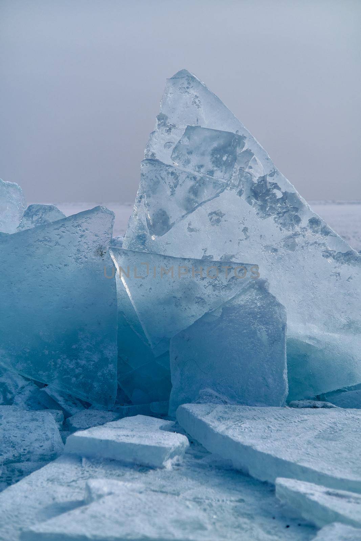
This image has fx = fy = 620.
| the translucent blue ice located at (233, 353) or the point at (176, 86) in front | translucent blue ice located at (233, 353) |
| the large ice shard located at (176, 290) to the translucent blue ice located at (233, 353) dist (m) | 0.4 |
| camera range to the snow-covered ice sheet located at (131, 442) (m) | 2.1 |
| camera-to-large ice shard located at (176, 290) distance (m) | 2.9 |
